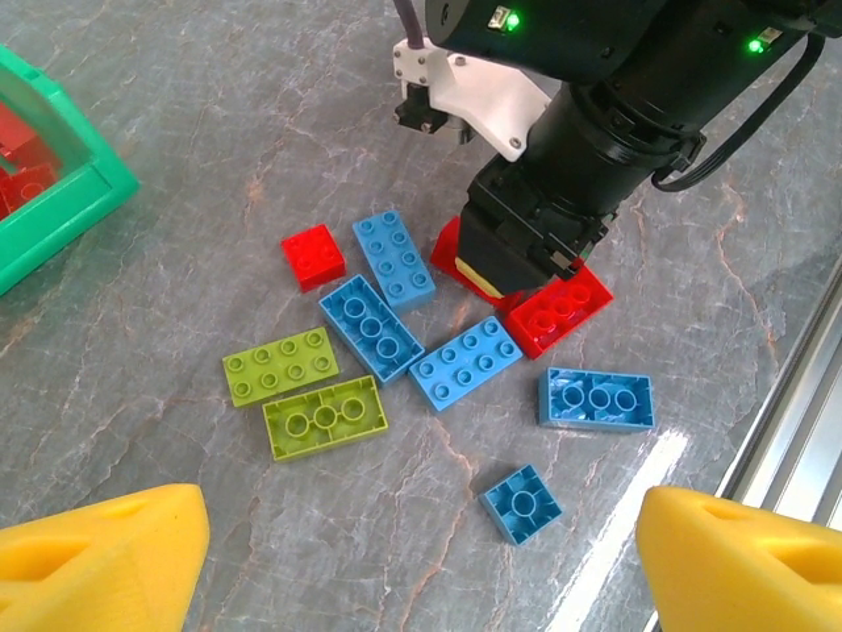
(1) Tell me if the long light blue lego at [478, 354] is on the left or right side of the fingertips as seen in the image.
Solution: Right.
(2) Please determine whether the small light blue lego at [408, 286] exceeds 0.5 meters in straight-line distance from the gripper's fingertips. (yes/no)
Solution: No.
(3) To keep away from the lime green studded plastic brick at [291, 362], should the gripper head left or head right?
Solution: Right.
